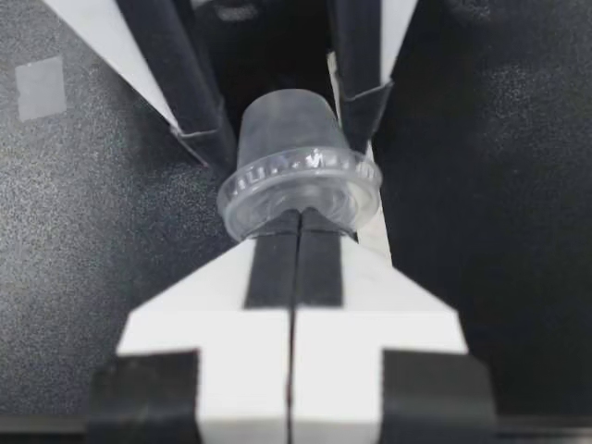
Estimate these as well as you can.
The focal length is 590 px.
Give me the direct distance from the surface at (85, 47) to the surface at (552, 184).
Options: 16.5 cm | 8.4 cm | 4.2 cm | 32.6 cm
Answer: 16.5 cm
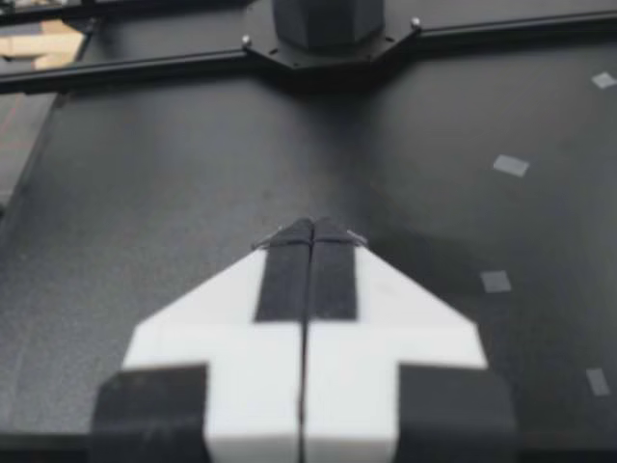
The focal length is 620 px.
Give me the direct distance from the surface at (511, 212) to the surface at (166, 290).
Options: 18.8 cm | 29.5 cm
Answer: 29.5 cm
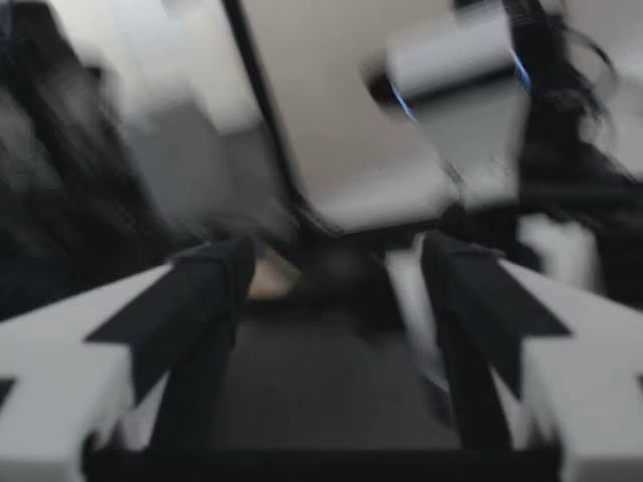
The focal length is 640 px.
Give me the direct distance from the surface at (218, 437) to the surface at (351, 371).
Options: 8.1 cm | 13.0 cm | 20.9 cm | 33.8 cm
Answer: 13.0 cm
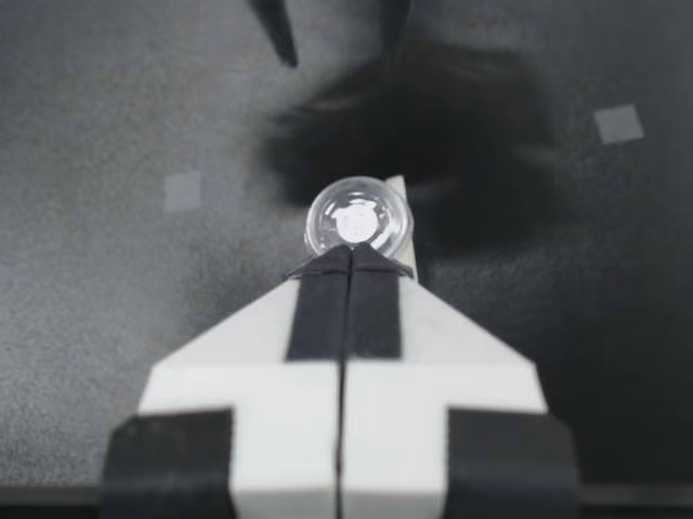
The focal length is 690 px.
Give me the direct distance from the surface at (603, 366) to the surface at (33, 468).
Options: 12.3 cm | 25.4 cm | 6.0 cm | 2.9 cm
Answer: 25.4 cm
